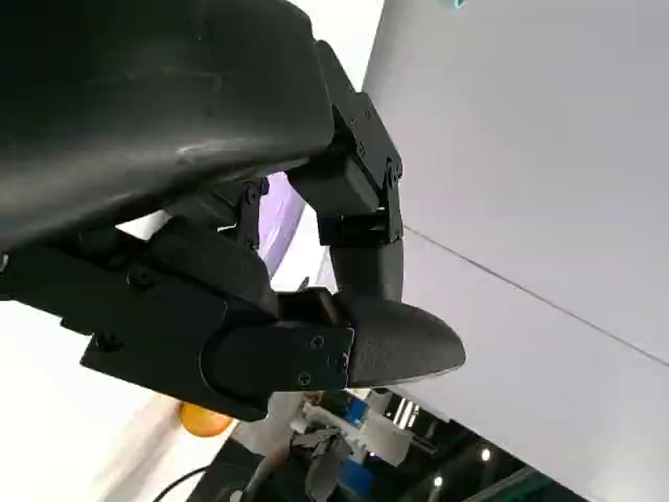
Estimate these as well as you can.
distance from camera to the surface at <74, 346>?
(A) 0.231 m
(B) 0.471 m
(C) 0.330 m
A
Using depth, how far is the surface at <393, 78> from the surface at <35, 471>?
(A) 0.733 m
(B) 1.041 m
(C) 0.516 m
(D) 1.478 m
C
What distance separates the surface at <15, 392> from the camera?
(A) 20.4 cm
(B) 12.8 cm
A
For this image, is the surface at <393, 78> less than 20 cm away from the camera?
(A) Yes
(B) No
B
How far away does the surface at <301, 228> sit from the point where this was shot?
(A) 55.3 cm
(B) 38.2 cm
A
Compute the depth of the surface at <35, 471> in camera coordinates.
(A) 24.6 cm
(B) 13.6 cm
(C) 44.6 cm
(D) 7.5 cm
A
